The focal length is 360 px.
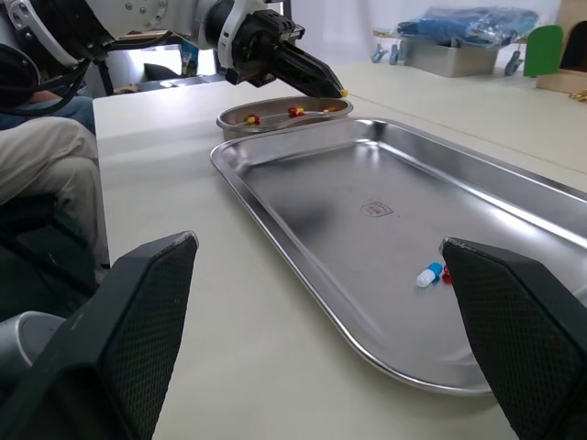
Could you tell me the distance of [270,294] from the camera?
0.722 ft

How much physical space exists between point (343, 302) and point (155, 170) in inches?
11.71

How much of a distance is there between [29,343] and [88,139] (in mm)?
893

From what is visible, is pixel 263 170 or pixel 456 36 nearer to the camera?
pixel 263 170

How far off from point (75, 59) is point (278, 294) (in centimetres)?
28.3

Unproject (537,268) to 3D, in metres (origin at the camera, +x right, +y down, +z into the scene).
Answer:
(0.050, 0.010, 0.073)

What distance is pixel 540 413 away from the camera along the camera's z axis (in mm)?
63

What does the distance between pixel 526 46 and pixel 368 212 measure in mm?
527

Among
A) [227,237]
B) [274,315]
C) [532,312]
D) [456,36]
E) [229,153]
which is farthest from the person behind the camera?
[456,36]

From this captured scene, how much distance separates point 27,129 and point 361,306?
1.096m

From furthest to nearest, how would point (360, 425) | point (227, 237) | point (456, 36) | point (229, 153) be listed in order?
point (456, 36)
point (229, 153)
point (227, 237)
point (360, 425)

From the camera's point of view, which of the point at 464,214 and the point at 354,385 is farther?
the point at 464,214

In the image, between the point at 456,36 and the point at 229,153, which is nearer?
the point at 229,153

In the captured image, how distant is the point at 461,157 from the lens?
318mm

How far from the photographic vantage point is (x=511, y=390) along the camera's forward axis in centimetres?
7.1

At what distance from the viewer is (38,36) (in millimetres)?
294

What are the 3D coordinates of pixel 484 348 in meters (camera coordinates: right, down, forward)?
(0.044, 0.029, 0.081)

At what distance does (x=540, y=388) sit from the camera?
0.063 metres

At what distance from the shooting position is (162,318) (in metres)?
0.074

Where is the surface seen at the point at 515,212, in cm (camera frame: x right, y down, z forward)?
(17.5, -0.7, 27.8)

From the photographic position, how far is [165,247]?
0.081 meters

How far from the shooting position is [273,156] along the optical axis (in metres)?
0.376

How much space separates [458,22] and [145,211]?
69.9 centimetres
